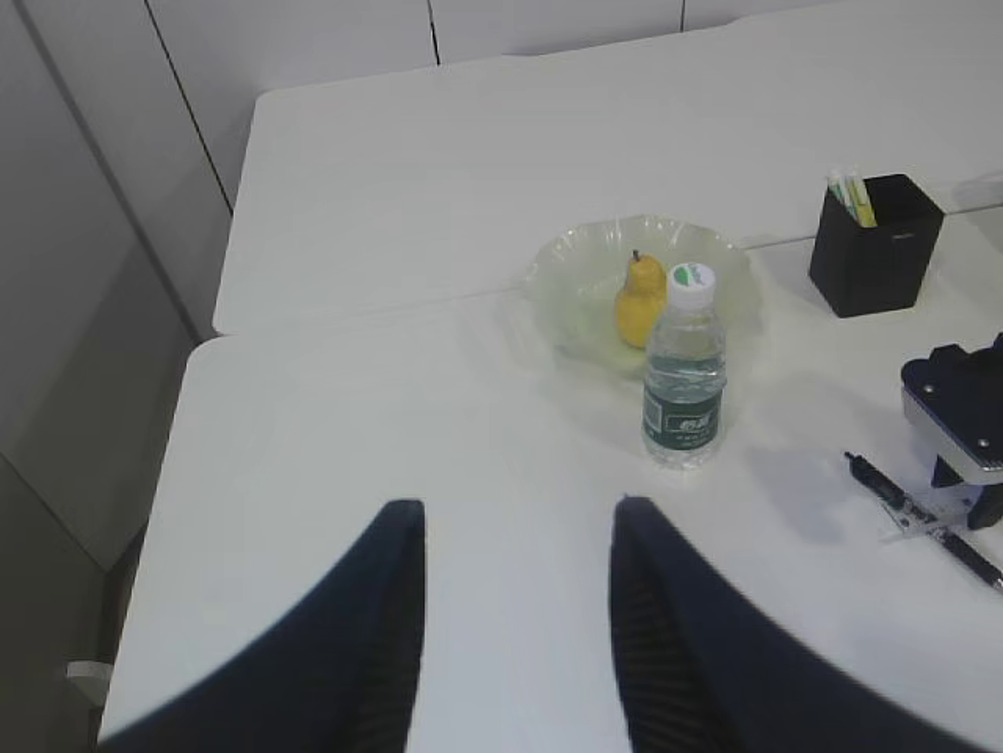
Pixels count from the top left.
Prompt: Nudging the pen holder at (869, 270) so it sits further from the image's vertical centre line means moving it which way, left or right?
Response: Right.

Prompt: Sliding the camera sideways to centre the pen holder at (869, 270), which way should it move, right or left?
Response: Right.

